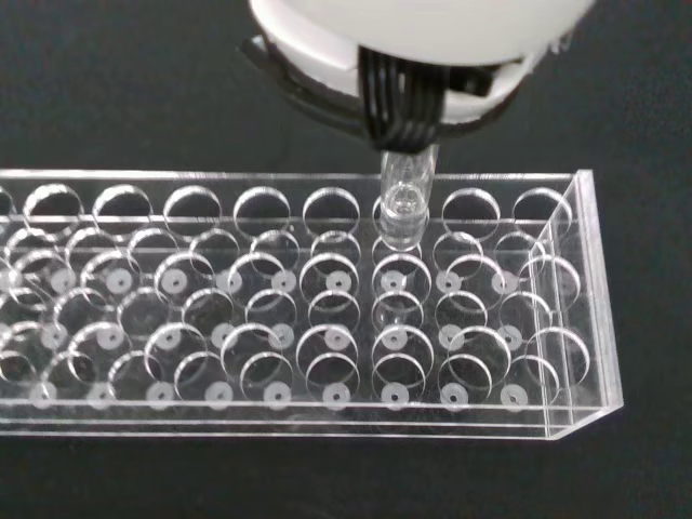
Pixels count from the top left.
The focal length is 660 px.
The camera's distance to the tube seen at 403,208 comes out to 21.0 centimeters.
Relative to the camera, the spot at pixel 428,311 sits at a depth of 27.9 centimeters.
The z-distance from the camera to the spot at pixel 215,45 is 33.6 centimeters.
The scene depth at the spot at pixel 163,423 is 26.6 centimeters.
